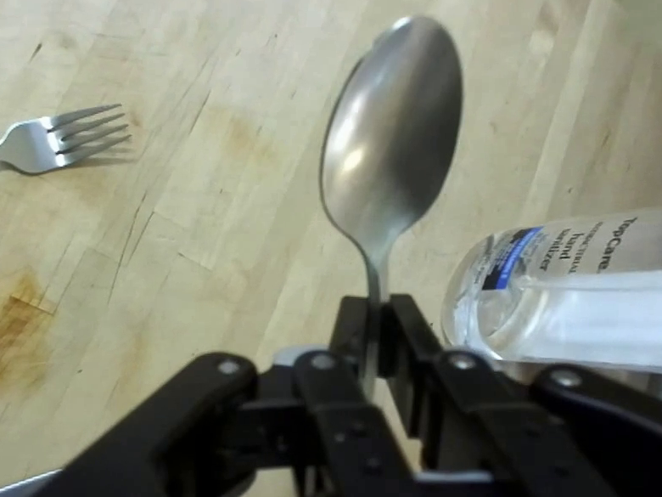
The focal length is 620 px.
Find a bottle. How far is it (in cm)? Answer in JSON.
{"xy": [632, 303], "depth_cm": 32.9}
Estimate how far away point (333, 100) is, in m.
0.407
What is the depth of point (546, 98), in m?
0.496
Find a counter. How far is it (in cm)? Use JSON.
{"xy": [181, 38], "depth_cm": 36.3}
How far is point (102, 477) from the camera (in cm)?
9.3
